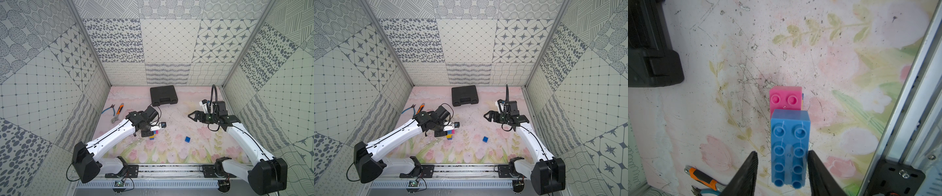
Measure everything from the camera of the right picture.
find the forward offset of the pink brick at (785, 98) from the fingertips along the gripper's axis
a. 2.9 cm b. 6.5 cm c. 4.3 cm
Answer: a
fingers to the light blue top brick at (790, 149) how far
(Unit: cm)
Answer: 1.1 cm
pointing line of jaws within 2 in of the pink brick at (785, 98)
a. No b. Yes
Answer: b
